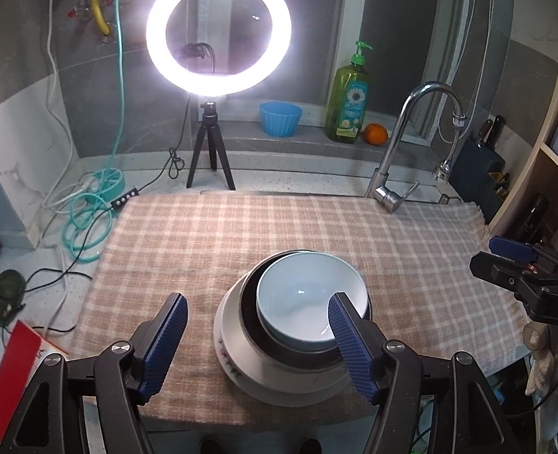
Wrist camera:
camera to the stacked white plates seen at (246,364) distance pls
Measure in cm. approximately 24.5 centimeters
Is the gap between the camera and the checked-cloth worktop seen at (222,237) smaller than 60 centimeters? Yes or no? yes
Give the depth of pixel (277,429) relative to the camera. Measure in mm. approximately 244 millimeters
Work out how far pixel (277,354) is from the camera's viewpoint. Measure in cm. approximately 21.7 centimeters
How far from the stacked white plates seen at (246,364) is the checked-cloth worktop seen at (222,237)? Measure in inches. approximately 9.5 inches
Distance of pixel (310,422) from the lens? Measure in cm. approximately 25.1 centimeters
